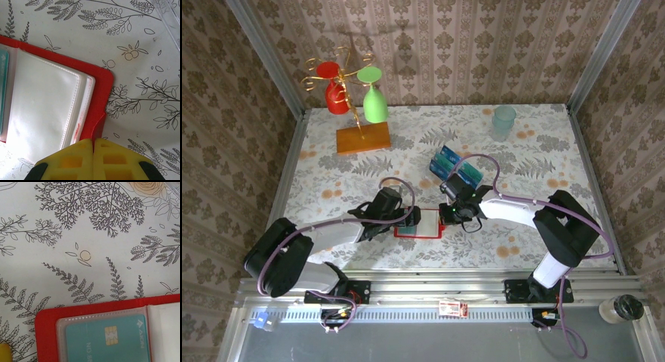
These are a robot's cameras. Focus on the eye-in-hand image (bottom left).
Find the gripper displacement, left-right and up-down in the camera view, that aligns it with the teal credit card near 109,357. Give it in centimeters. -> 0.8 centimetres to the right, 1.0 centimetres down.
